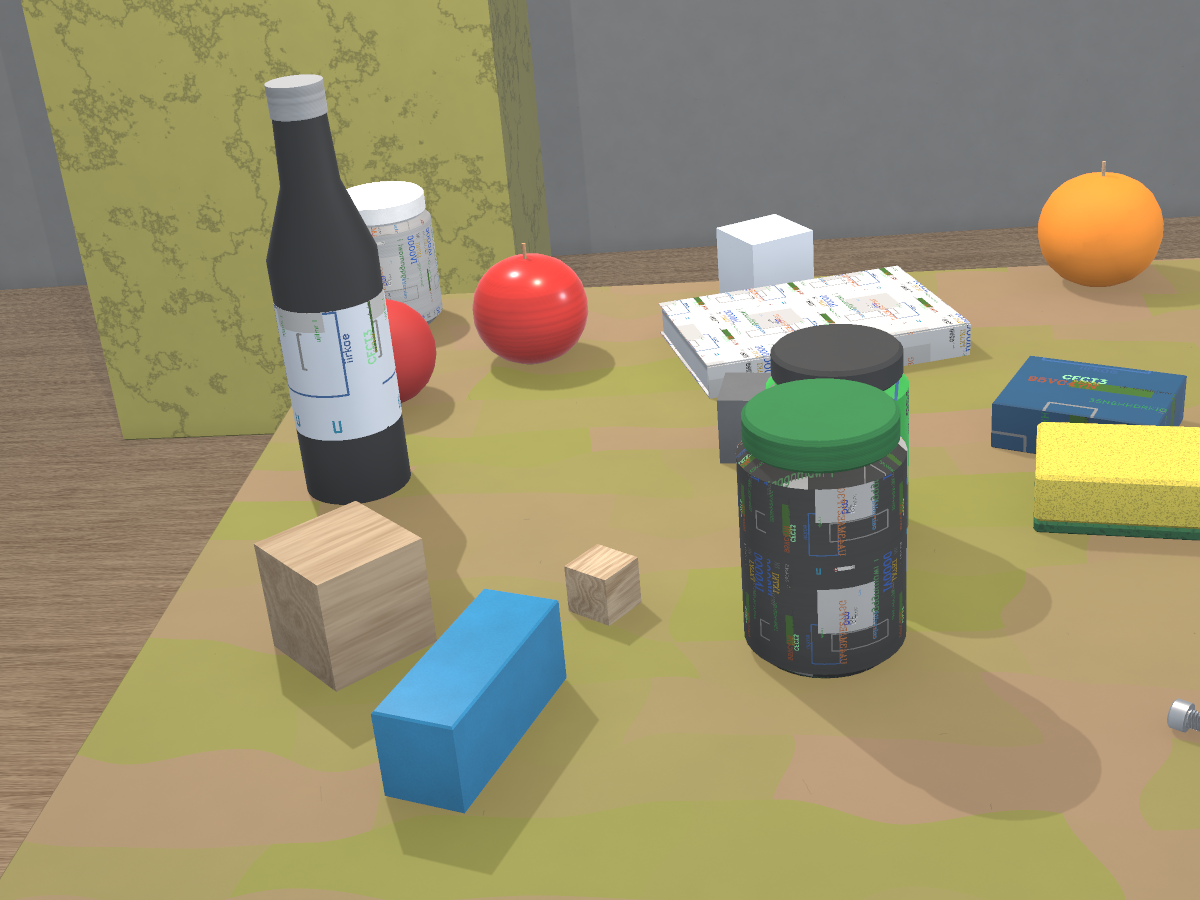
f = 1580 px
- What distance is the bottle seen at (331,311) from the camera at (cm)?
- 83.4cm.
- Please report the distance between the lens and the block seen at (763,253). Answer in cm.
- 108.6cm.
- How much larger is the depth of the book seen at (788,307) than that of the surface at (398,421) (cm)?
- 15.7cm.
- In this picture, how far from the camera is the surface at (303,587) (cm)?
- 70.4cm.
- Compute the depth of the surface at (867,721) in camera coordinates. Answer in cm.
- 66.4cm.
